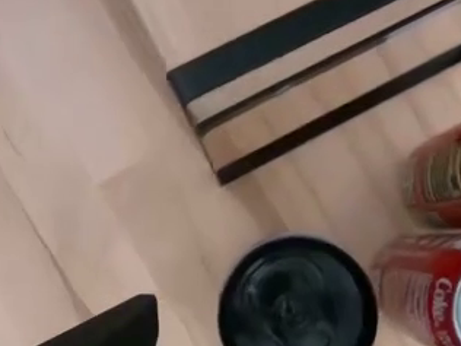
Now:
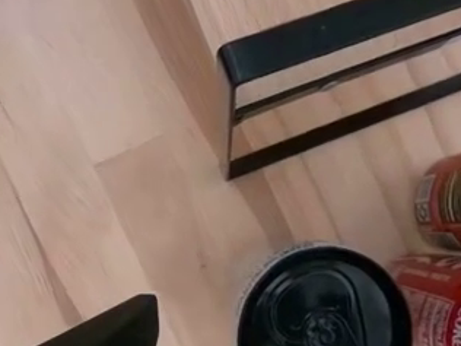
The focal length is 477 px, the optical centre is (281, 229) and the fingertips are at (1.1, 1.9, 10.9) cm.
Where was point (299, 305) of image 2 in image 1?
[271, 291]
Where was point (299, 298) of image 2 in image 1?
[270, 285]
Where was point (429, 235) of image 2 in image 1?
[417, 216]
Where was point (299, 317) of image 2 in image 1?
[272, 301]
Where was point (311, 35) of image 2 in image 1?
[246, 50]
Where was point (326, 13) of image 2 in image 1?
[257, 31]
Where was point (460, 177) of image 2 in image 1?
[435, 158]
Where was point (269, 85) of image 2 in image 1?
[221, 98]
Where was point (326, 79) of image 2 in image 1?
[278, 85]
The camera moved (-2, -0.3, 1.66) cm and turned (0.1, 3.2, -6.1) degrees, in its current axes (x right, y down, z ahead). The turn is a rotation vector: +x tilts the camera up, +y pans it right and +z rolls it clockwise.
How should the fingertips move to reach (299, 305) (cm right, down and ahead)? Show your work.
Match in image 1: (271, 291)
Lens distortion: small
Corrected for the turn = (271, 291) rotated by (-0.1, -3.2, 6.1) degrees = (238, 289)
Parallax in x = 238 - 299 = -61 px
Pixels from centre = 238 - 281 = -43 px
Depth = (focal length * move right - pixels from centre * move ahead) / parallax = (477 * (-2) - (-43) * 1.66) / (-61) = (-954 - (-71.38)) / (-61) = -882.62 / (-61) = 14.5 cm
Right of the camera = (x - centre x) * depth / focal length = (299 - 281) * 14.5 / 477 = 0.5 cm
Down from the camera = (y - centre y) * depth / focal length = (305 - 229) * 14.5 / 477 = 2.3 cm
Offset = (right, down, depth) - fingertips = (0.5, 2.3, 14.5) - (1.1, 1.9, 10.9) = (-0.6, 0.4, 3.6) cm
Between the fingers? no
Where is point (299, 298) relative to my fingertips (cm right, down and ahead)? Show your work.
Match in image 1: (270, 285)
Lens distortion: small
Corrected for the turn = (270, 285) rotated by (-0.1, -3.2, 6.1) degrees = (237, 283)
Parallax in x = 237 - 299 = -62 px
Pixels from centre = 237 - 281 = -44 px
Depth = (focal length * move right - pixels from centre * move ahead) / parallax = (477 * (-2) - (-44) * 1.66) / (-62) = (-954 - (-73.04)) / (-62) = -880.96 / (-62) = 14.2 cm
Right of the camera = (x - centre x) * depth / focal length = (299 - 281) * 14.2 / 477 = 0.5 cm
Down from the camera = (y - centre y) * depth / focal length = (298 - 229) * 14.2 / 477 = 2.1 cm
Offset = (right, down, depth) - fingertips = (0.5, 2.1, 14.2) - (1.1, 1.9, 10.9) = (-0.6, 0.2, 3.3) cm
Between the fingers? no
